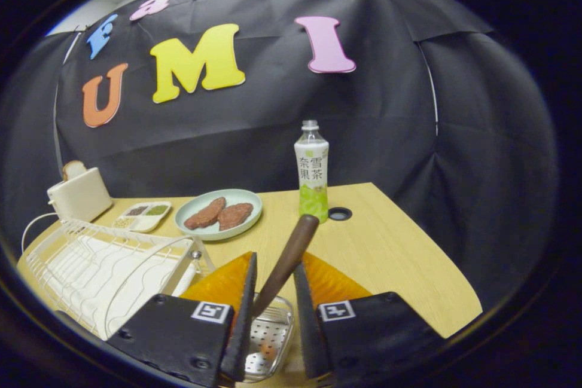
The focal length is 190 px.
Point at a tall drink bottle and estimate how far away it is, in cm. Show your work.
Position in the image: (312, 175)
Edge pixels: (298, 171), (327, 171)
Size in pixels = 327 - 298 = 29 px
Actual size ≈ 4.9 cm
Depth = focal length · actual size / size in pixels = 190 · 4.9 / 29 = 32.1 cm
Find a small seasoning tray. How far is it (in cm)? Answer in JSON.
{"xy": [143, 215], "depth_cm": 41.9}
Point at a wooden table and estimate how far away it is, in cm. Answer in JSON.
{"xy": [340, 213], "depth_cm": 36.5}
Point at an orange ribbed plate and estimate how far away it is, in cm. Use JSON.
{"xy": [332, 284], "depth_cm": 9.2}
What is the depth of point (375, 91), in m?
0.53
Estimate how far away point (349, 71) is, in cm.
50.5
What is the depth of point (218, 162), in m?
0.61
